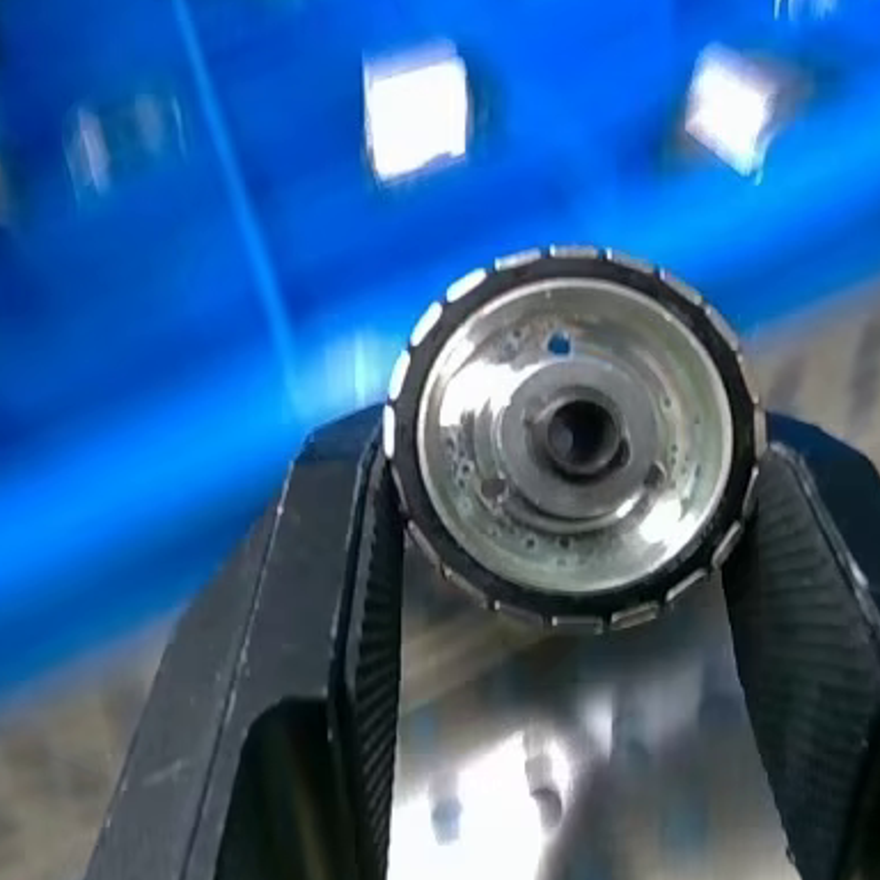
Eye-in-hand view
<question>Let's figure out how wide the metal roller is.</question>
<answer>1.4 inches</answer>
